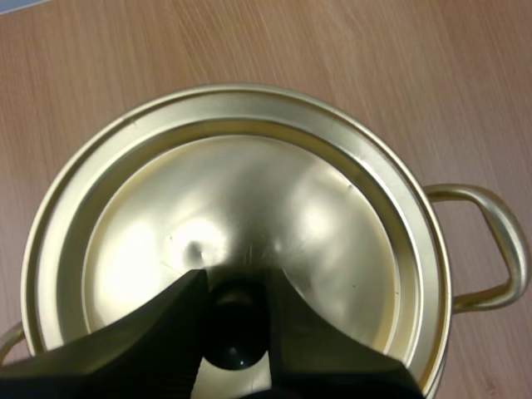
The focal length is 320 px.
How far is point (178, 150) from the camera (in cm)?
14.3
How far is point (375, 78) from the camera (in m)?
0.221
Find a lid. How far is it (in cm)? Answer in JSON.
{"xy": [228, 180], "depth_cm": 14.2}
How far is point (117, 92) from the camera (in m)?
0.235
